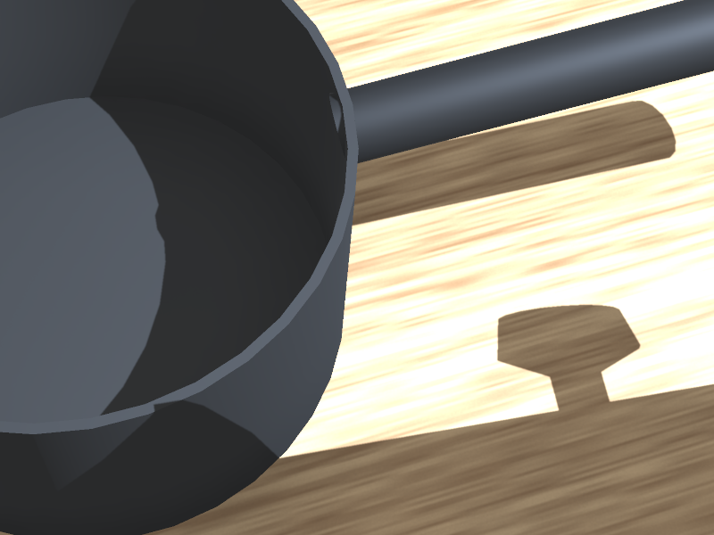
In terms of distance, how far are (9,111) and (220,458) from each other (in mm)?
165

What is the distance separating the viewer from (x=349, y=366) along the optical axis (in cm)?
53.2

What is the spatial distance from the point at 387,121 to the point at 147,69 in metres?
0.126

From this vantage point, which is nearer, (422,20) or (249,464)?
(249,464)

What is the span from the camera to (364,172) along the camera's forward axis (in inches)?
22.31

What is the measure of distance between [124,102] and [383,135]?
0.140 m

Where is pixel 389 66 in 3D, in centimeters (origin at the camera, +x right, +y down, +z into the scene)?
(1.2, -7.2, 58.8)

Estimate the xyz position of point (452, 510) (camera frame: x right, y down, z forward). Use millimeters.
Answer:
(30, 76, 510)

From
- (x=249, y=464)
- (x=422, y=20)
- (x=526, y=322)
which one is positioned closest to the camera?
(x=249, y=464)

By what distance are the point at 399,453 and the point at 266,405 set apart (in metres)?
0.067

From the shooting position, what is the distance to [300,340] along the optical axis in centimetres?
45.4

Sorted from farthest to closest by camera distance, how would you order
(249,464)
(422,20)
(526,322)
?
(422,20) → (526,322) → (249,464)

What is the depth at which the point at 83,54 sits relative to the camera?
55.3 centimetres

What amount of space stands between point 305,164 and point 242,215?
3.0cm

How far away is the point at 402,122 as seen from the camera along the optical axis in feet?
1.527

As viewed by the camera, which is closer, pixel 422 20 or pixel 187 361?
pixel 187 361

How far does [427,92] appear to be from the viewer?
46.4 cm

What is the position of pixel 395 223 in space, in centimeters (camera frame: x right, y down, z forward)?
(1.3, -1.5, 55.8)

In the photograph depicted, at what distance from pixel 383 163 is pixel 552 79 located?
11.7 centimetres

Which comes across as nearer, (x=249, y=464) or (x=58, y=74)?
(x=249, y=464)

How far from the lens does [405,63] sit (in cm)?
58.9

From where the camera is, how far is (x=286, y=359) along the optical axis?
453 mm

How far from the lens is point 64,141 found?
0.565 metres
